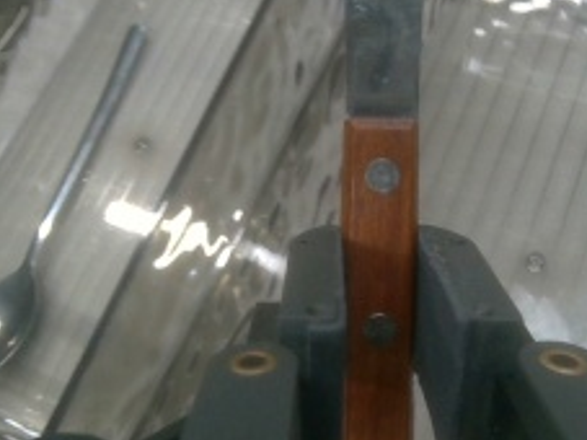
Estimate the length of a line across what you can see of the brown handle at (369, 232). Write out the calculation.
Real size ≈ 1.1 cm
Opposite edges: (343, 232), (418, 233)
Size in the image = √((418 − 343)² + (233 − 232)²) = 75 px
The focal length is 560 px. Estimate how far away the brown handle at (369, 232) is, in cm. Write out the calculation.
Depth = focal length × real size ÷ size in the image = 560 × 1.1 ÷ 75 = 8.2 cm
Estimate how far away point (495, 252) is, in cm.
21.2
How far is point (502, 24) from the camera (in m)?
0.252
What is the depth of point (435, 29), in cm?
25.7
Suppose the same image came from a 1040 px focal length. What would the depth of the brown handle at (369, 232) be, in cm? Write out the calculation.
Depth = focal length × real size ÷ size in the image = 1040 × 1.1 ÷ 75 = 15.3 cm
